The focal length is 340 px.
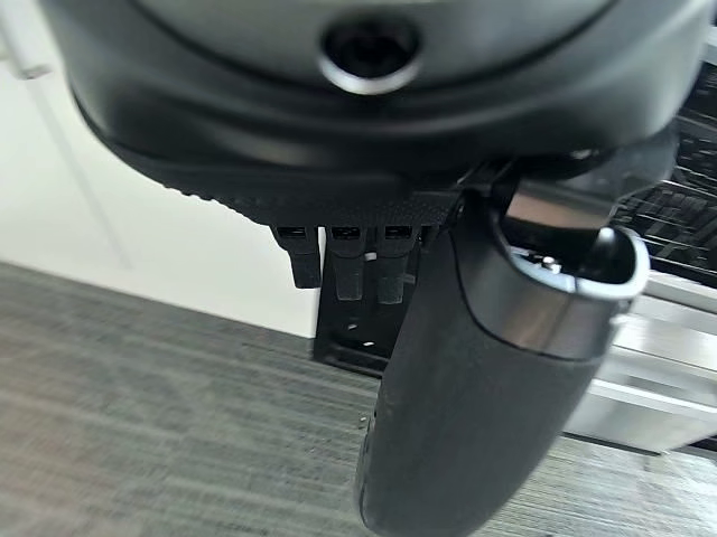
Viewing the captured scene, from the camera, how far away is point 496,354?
0.224 ft

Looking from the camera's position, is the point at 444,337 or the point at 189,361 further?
the point at 189,361

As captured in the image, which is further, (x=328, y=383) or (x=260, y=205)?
(x=328, y=383)

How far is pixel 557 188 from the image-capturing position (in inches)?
2.32

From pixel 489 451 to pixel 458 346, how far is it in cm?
3.0

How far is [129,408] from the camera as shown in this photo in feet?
2.050

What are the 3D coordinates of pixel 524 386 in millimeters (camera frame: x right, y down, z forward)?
(31, 21, 69)

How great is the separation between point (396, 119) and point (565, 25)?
0.90 inches

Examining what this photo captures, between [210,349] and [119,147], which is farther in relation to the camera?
[210,349]

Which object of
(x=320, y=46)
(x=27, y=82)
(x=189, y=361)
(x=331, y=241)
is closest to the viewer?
(x=320, y=46)

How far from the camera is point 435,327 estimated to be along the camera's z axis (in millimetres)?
75

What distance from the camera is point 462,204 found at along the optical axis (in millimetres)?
71

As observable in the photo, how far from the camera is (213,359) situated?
0.706 meters

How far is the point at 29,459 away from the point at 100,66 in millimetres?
808

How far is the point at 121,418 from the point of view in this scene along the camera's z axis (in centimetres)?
61.3

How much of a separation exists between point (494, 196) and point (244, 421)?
27.73 inches

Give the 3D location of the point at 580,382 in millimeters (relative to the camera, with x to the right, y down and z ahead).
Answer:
(42, 20, 69)

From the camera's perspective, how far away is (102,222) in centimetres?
61.7

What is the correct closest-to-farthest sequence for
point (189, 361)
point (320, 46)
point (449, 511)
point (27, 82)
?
1. point (320, 46)
2. point (449, 511)
3. point (27, 82)
4. point (189, 361)

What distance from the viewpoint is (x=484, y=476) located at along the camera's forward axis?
0.285 ft

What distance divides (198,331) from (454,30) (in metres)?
0.810

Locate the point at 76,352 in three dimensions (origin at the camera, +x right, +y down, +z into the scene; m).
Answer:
(-0.588, 0.139, 0.662)

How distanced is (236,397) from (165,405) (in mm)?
127
